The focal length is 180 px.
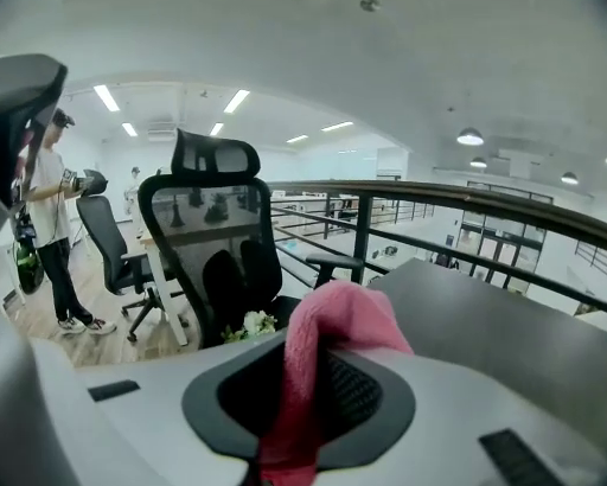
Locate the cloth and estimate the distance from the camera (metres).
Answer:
(331, 325), 0.094 metres

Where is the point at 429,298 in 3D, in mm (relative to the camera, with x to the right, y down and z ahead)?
(292, 128, 356)

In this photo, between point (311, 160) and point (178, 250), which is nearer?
point (178, 250)

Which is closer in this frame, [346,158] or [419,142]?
[419,142]

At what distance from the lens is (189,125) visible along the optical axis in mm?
4751

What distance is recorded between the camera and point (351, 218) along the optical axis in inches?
139.99

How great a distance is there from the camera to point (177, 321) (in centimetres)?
92.2

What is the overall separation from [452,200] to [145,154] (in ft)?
24.574

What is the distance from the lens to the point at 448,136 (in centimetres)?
392.5

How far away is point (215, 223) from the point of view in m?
0.554

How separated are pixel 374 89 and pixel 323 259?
10.612ft

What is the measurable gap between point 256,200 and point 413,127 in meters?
4.465

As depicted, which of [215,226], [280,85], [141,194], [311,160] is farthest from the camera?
[311,160]

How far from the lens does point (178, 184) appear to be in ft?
1.442

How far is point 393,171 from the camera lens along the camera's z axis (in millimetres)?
4654

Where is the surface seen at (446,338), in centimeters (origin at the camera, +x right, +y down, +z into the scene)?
(25.1, 16.8, 24.3)

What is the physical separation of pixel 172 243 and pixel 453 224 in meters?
7.739

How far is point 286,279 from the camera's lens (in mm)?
1662
